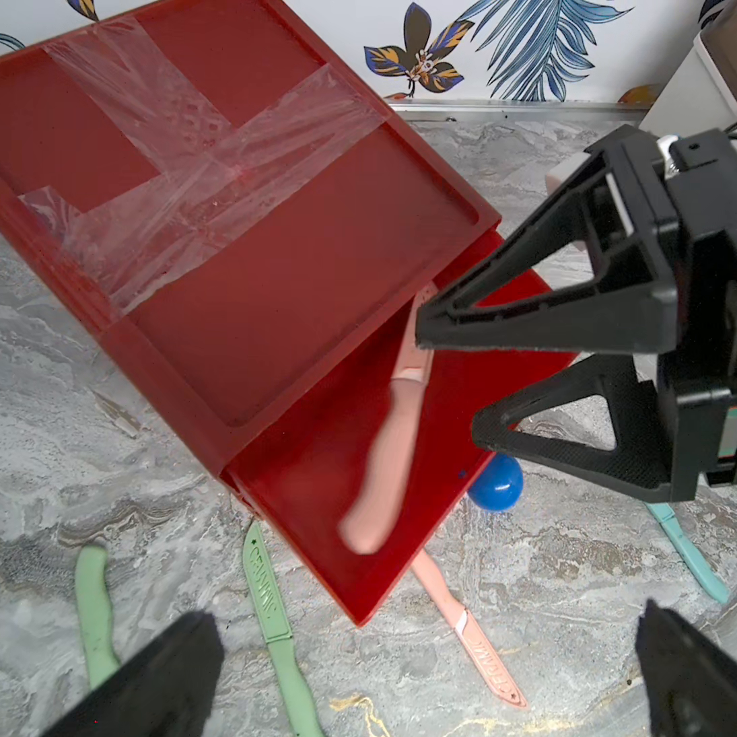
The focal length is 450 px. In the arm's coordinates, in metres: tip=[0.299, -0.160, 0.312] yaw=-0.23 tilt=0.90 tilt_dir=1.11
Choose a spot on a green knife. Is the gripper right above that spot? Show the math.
Green knife: pixel (301, 708)
Going straight down, the gripper lands at: (369, 614)
Offset right in the image ≈ -0.018 m
Offset up in the image ≈ -0.066 m
Image right, in the arm's axes = (cos(yaw), sin(yaw)) = (cos(-0.23), sin(-0.23)) = (0.974, -0.228)
Image up, in the arm's axes = (-sin(yaw), cos(yaw)) = (0.228, 0.974)
Move = offset right * image right + offset up * image up = -0.018 * (0.974, -0.228) + (-0.066) * (0.228, 0.974) = (-0.033, -0.060) m
Goal = tip + move = (0.299, -0.160) + (-0.033, -0.060) = (0.266, -0.220) m
Length of the move = sqrt((-0.033)^2 + (-0.060)^2) = 0.068 m
Lined up (within 0.02 m)? 0.068 >= 0.02, so no
